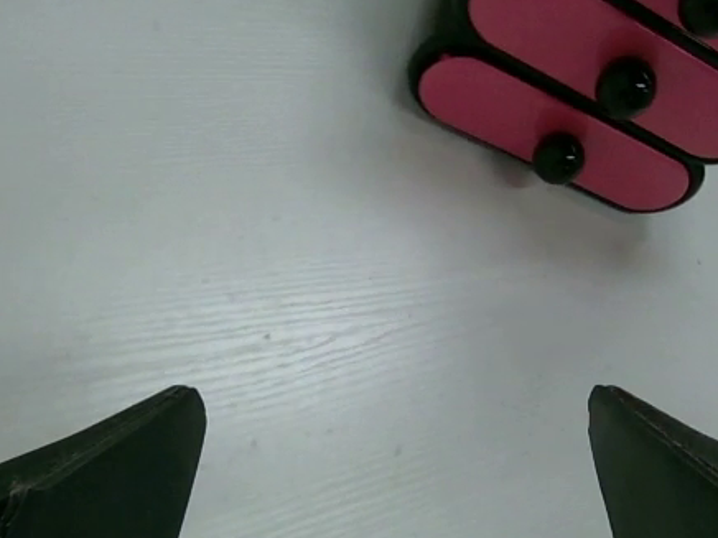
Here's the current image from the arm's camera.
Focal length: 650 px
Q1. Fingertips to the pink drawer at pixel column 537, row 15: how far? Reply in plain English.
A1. Distance from the fingertips to the pink drawer at pixel column 537, row 15: 9.4 in.

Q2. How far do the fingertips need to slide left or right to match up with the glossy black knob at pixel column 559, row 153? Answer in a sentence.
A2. Seen from the wrist camera, the glossy black knob at pixel column 559, row 153 is offset from the fingertips by 3.4 in right.

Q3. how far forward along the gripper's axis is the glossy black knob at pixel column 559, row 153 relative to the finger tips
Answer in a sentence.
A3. The along-axis distance from the fingertips to the glossy black knob at pixel column 559, row 153 works out to 8.8 in.

